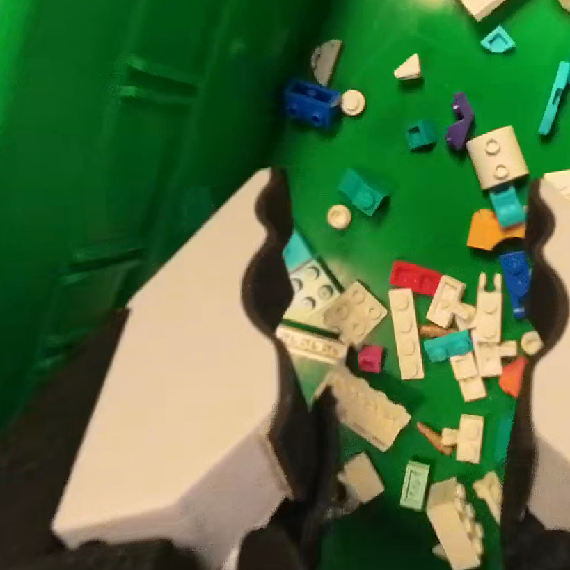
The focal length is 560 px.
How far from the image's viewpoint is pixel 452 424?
0.20 meters

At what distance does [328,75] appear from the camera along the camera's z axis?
0.18 m

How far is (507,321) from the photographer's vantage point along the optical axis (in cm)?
17.9

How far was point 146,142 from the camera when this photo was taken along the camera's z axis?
144 mm

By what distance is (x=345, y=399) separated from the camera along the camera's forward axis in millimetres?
200

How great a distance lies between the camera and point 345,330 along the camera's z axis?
0.19 meters

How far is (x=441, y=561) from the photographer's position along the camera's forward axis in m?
0.21

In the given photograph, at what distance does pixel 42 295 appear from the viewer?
143mm
